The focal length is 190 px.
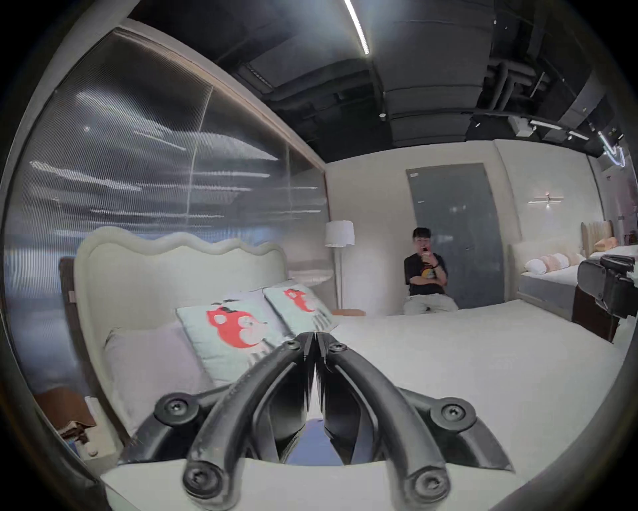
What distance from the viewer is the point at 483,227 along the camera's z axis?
7.085 feet

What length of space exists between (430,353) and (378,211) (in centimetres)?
250.4

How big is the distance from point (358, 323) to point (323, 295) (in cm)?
128.4

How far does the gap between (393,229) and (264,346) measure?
8.574 feet

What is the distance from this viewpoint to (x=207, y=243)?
0.990 meters

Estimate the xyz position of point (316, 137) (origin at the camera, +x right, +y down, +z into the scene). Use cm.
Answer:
(-5.7, -236.7, 334.8)

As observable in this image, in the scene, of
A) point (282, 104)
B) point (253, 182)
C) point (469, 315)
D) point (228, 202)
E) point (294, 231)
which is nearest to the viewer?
point (469, 315)

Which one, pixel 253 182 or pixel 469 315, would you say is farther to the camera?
pixel 253 182

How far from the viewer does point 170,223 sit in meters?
0.804

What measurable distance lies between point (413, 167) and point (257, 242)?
2.666 metres

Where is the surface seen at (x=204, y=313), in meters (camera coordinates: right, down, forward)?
(-0.428, 0.218, 0.602)

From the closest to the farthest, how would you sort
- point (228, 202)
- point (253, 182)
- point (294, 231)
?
point (228, 202)
point (253, 182)
point (294, 231)

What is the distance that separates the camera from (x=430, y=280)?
160.3cm

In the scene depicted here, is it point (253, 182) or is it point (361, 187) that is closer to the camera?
point (253, 182)

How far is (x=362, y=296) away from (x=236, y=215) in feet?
7.477

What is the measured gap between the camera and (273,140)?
1.851 m

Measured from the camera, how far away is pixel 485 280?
2.146 m

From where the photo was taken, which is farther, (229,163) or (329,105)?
(329,105)

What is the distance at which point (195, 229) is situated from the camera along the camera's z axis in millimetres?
952

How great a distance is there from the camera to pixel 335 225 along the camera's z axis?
7.445 ft

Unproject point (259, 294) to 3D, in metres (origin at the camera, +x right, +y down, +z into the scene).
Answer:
(-0.355, 0.236, 1.074)

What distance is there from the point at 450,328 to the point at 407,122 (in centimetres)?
264.7

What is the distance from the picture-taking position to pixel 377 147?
9.317 ft
